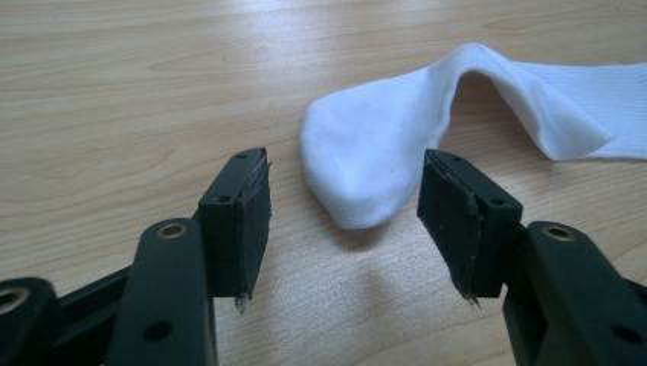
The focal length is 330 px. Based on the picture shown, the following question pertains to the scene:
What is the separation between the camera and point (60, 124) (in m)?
0.15

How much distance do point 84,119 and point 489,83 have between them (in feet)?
0.71

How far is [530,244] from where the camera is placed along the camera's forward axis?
7.0 centimetres

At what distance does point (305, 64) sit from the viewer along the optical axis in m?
0.19

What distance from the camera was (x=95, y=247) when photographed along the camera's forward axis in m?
0.12

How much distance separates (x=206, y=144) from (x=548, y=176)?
0.545 feet

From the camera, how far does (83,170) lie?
0.464 ft

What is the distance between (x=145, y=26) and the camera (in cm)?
19.6

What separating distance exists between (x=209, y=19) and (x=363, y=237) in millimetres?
168

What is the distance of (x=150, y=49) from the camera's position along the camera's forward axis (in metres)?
0.19

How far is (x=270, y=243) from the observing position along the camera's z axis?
0.13 metres

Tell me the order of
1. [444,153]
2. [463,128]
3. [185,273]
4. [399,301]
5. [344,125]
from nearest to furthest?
[185,273]
[444,153]
[399,301]
[344,125]
[463,128]

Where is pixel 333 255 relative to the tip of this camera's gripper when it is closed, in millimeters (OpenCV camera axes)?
(-6, 26, 19)

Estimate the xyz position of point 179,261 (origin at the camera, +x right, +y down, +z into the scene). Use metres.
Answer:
(-0.028, 0.015, 0.065)

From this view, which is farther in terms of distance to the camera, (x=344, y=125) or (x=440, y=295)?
(x=344, y=125)

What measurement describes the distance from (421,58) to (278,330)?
173 millimetres

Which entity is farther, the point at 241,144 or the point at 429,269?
the point at 241,144

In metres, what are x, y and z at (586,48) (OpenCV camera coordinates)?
(0.181, -0.093, 0.226)

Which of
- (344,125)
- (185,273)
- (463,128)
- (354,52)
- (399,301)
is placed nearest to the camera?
(185,273)

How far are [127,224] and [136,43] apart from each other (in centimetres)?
11.6

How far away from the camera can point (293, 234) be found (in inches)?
5.28

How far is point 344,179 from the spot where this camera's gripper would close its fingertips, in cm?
2.4

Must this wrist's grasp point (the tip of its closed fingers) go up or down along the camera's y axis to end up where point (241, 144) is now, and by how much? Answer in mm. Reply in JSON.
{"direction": "up", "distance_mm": 20}

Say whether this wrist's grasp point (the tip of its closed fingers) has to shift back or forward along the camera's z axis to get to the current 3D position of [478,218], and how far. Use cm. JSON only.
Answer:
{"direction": "back", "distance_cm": 3.4}

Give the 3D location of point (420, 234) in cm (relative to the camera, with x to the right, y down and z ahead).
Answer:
(4.1, 2.1, 13.9)

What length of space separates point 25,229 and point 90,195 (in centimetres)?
2.4

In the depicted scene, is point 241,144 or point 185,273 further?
point 241,144
